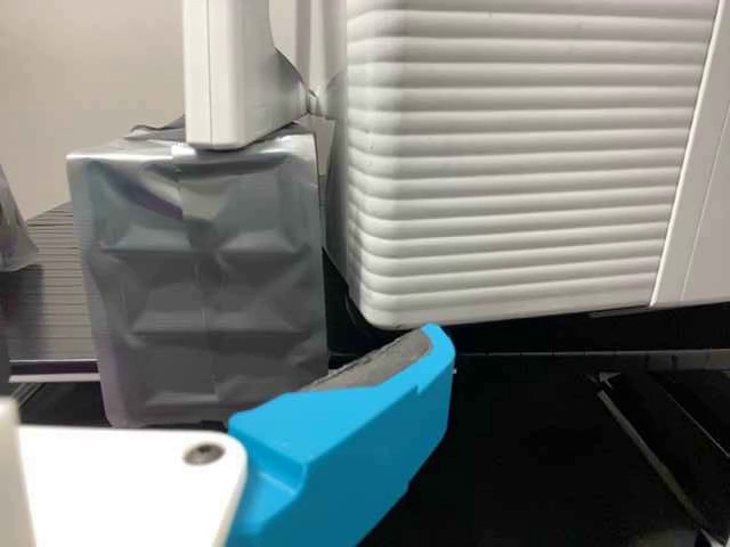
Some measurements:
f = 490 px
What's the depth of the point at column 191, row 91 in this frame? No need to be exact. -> 177 millimetres
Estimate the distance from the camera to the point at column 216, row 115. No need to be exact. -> 179 millimetres
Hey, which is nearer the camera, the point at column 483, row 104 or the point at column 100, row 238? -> The point at column 483, row 104
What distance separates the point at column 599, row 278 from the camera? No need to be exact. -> 202 millimetres
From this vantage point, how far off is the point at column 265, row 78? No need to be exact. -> 211 millimetres
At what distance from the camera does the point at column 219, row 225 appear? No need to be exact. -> 197 millimetres
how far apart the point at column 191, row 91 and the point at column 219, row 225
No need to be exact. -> 49 millimetres
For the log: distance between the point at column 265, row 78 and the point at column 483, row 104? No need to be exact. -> 94 millimetres
